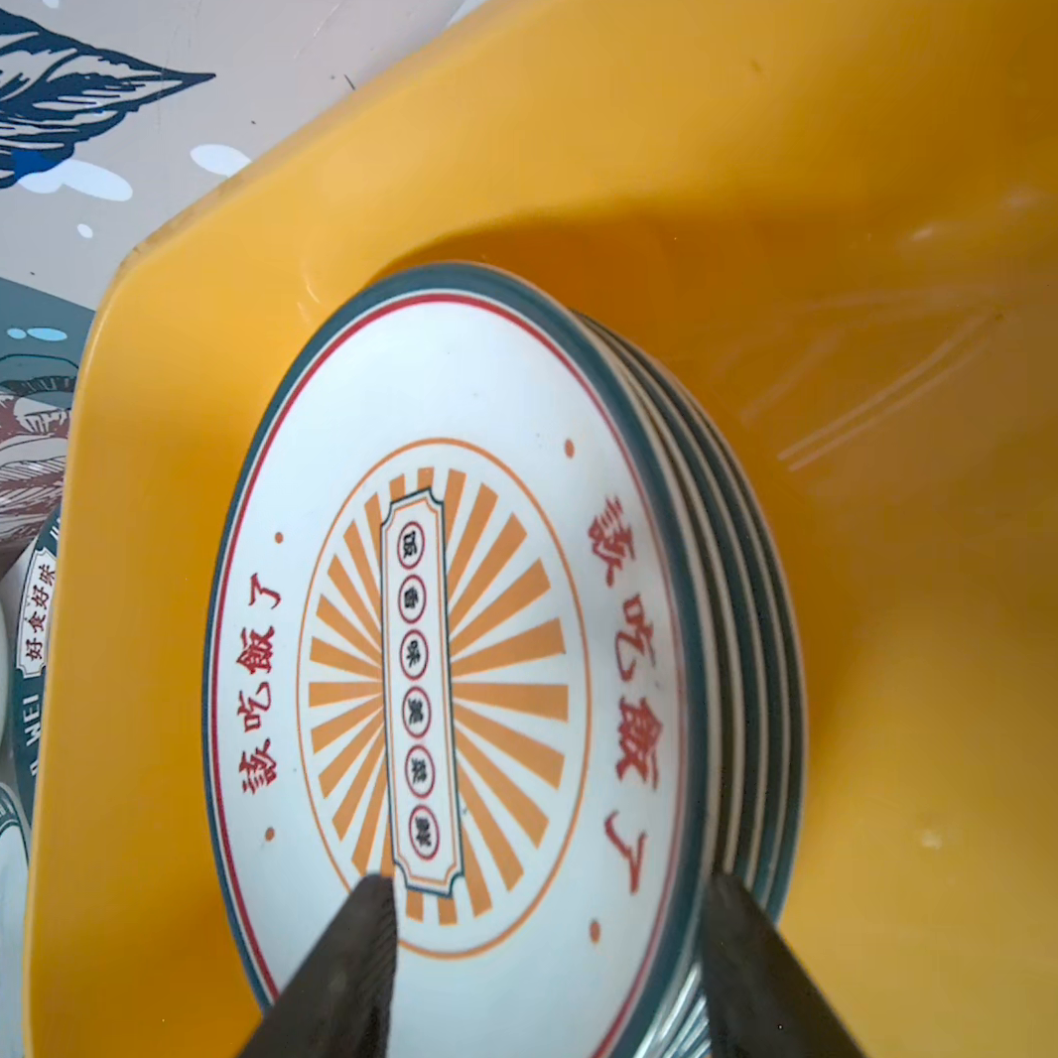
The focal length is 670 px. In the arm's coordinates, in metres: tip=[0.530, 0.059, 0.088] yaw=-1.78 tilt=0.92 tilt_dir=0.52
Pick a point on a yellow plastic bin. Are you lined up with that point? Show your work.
Yellow plastic bin: at (1043, 226)
Where the gripper would land, going straight down: (631, 865)
Gap right in the image ≈ 0.064 m
Gap up in the image ≈ 0.099 m
Image right, in the arm's axes = (cos(yaw), sin(yaw)) = (cos(-1.78), sin(-1.78)) = (-0.208, -0.978)
Image up, in the arm's axes = (-sin(yaw), cos(yaw)) = (0.978, -0.208)
Move = gap right · image right + gap up · image up = 0.064 · (-0.208, -0.978) + 0.099 · (0.978, -0.208) = (0.084, -0.083) m
Target = tip + move = (0.530, 0.059) + (0.084, -0.083) = (0.614, -0.024) m
Length of the move = √(0.084² + (-0.083)²) = 0.118 m
Lined up (within 0.02 m)? 0.118 ≥ 0.02, so no
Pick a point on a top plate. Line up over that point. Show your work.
Top plate: at (455, 711)
Where the gripper would land, going straight down: (631, 865)
Gap right in the image ≈ -0.052 m
Gap up in the image ≈ 0.020 m
Image right, in the arm's axes = (cos(yaw), sin(yaw)) = (cos(-1.78), sin(-1.78)) = (-0.208, -0.978)
Image up, in the arm's axes = (-sin(yaw), cos(yaw)) = (0.978, -0.208)
Move = gap right · image right + gap up · image up = -0.052 · (-0.208, -0.978) + 0.020 · (0.978, -0.208) = (0.030, 0.047) m
Target = tip + move = (0.530, 0.059) + (0.030, 0.047) = (0.560, 0.106) m
Length of the move = √(0.030² + 0.047²) = 0.056 m
Lined up to begin with (within 0.02 m)? 0.056 ≥ 0.02, so no
